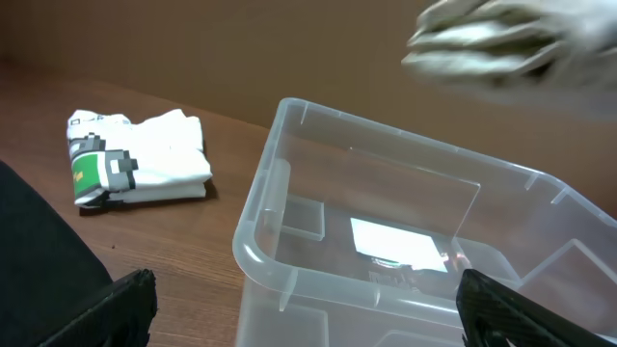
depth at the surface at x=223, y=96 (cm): 58.2
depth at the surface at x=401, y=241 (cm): 41.6
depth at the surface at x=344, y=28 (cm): 51.3
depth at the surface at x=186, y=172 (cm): 35.4
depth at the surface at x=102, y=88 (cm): 55.1
